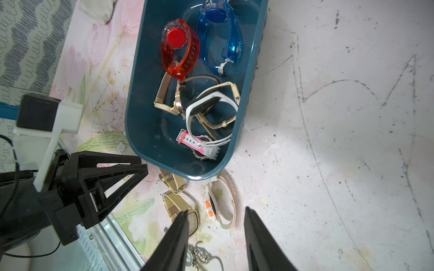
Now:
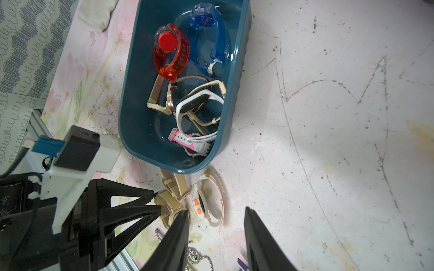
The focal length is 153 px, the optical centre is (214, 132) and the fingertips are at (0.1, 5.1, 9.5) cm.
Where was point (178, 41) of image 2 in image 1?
[187, 38]
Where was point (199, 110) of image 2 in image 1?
[208, 111]
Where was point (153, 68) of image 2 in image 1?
[159, 65]
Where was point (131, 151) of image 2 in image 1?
[137, 151]
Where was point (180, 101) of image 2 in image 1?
[190, 103]
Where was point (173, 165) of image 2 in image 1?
[182, 168]
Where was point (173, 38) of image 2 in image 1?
[182, 34]
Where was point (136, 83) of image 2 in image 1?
[143, 80]
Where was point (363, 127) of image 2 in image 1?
[387, 131]
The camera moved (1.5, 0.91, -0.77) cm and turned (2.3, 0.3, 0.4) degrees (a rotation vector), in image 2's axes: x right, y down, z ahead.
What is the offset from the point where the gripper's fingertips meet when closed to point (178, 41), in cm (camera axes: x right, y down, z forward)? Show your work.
Match in image 1: (187, 38)
Lens distortion: small
Without the rotation = (187, 38) rotated by (-2.3, -0.3, -0.4) degrees = (186, 46)
Parallax in x = 186 - 178 = 8 px, too small to triangulate
Depth by eye ≈ 20.9 cm
Right of the camera ≈ -4.9 cm
Down from the camera ≈ -11.7 cm
From the fingertips = (right, down, depth) - fingertips = (-4.9, -11.7, 20.9) - (0.1, 5.1, 9.5) = (-5.0, -16.8, 11.4) cm
If I closed now, would that point be between the fingertips? no
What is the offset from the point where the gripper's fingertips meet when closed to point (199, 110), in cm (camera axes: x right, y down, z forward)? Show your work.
Match in image 1: (208, 111)
Lens distortion: small
Without the rotation = (208, 111) rotated by (-2.3, -0.3, -0.4) degrees = (207, 117)
Parallax in x = 207 - 199 = 8 px, too small to triangulate
Depth by eye ≈ 22.6 cm
Right of the camera ≈ -2.3 cm
Down from the camera ≈ -3.1 cm
From the fingertips = (right, down, depth) - fingertips = (-2.3, -3.1, 22.6) - (0.1, 5.1, 9.5) = (-2.4, -8.2, 13.1) cm
If I closed now, would that point be between the fingertips? no
